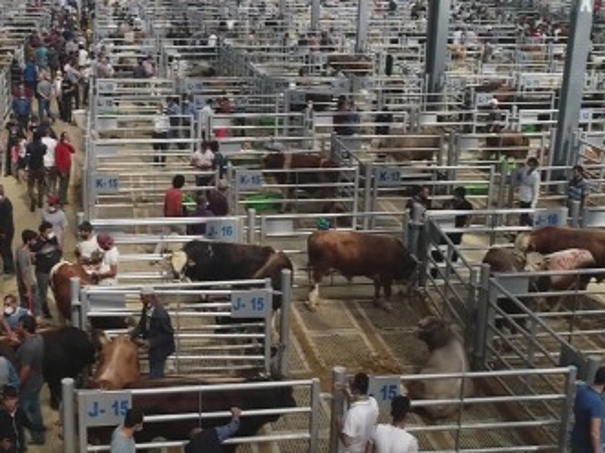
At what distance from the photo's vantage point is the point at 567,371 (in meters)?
8.38

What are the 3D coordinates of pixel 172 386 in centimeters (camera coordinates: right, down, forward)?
(-117, 145, 817)

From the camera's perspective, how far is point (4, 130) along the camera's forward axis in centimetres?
2180

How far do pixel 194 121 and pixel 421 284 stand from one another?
6442 millimetres

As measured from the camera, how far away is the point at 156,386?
8.21m

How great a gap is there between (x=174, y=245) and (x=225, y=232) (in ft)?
3.61

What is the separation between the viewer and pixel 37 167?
15755 mm

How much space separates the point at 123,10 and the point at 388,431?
1433 inches

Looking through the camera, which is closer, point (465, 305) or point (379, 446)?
point (379, 446)

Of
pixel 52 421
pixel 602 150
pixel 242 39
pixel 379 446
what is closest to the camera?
pixel 379 446

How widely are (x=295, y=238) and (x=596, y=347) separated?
5116mm

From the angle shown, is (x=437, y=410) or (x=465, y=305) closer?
(x=437, y=410)

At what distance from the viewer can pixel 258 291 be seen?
9775 mm

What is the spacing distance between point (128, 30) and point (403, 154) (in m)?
17.3

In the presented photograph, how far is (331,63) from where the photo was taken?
1080 inches

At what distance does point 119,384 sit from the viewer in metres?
8.68

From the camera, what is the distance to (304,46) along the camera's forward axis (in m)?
29.6

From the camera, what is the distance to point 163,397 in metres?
8.17

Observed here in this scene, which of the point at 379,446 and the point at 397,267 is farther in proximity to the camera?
the point at 397,267

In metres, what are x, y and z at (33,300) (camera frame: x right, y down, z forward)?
(-3.38, 0.94, 11.20)

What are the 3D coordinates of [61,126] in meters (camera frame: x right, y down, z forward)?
(-6.36, -2.64, 23.55)

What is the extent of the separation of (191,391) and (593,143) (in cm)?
1144

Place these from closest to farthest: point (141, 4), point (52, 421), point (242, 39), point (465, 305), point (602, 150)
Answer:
point (52, 421)
point (465, 305)
point (602, 150)
point (242, 39)
point (141, 4)
